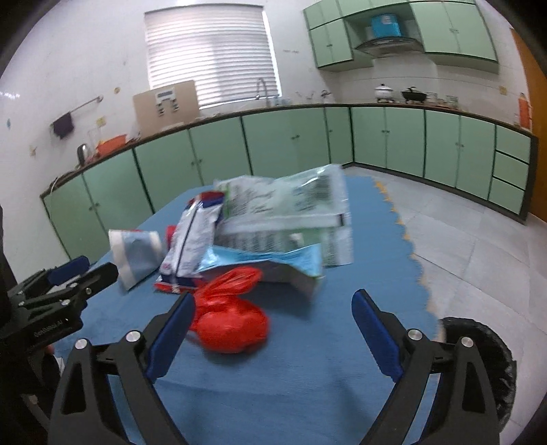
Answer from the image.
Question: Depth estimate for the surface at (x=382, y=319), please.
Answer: Approx. 7.7 cm

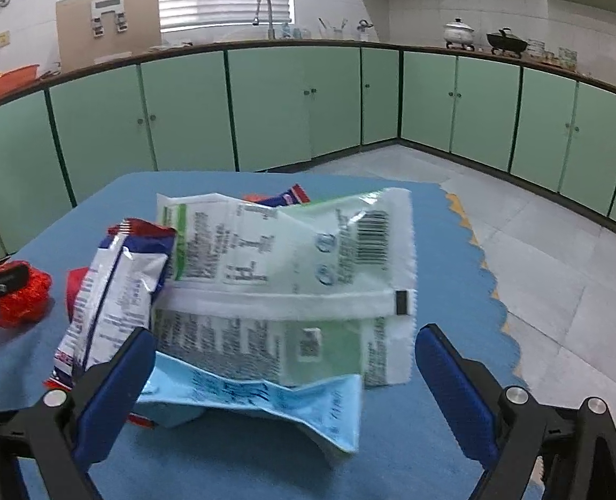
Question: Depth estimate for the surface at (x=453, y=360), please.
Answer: Approx. 8.5 cm

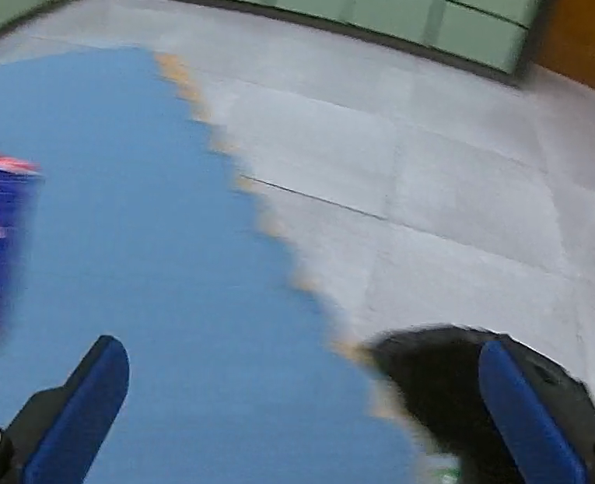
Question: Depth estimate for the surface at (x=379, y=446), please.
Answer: Approx. 16.8 cm

